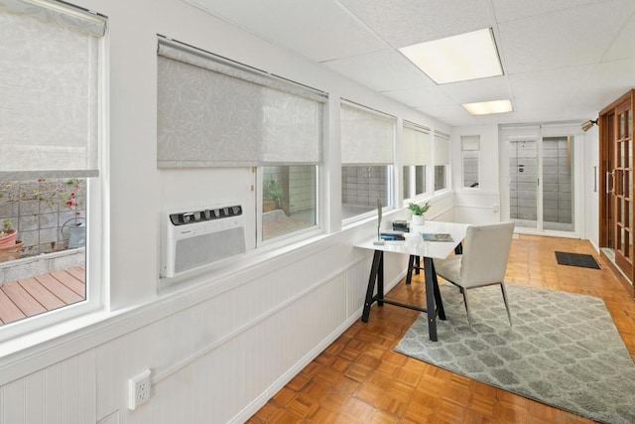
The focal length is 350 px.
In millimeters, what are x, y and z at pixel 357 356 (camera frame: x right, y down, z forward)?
(308, 1111, 2699)

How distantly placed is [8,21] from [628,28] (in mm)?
2985

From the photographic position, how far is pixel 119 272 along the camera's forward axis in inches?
56.6

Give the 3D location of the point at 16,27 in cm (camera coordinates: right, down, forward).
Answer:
(-99, -61, 116)

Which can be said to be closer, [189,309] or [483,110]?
[189,309]

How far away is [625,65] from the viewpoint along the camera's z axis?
2.79m

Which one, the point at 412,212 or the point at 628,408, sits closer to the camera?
the point at 628,408

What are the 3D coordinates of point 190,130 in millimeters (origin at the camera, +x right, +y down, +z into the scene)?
(-623, -401, 1734)

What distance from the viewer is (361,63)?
2.67m

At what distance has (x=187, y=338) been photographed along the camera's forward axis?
169 cm

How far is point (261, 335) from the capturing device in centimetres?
214

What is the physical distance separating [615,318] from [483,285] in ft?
4.63

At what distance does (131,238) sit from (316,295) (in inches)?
59.8

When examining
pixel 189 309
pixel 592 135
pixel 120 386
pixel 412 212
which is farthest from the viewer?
pixel 592 135

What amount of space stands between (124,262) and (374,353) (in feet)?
6.58

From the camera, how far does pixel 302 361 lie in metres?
2.54

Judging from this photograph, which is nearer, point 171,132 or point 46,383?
point 46,383

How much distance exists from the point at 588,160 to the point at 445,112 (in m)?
3.24

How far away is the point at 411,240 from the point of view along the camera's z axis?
3373 mm

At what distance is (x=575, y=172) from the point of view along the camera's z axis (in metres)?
6.54

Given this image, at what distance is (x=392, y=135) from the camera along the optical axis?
165 inches

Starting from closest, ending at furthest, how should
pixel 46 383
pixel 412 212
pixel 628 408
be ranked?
pixel 46 383 → pixel 628 408 → pixel 412 212

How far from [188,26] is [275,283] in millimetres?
1491
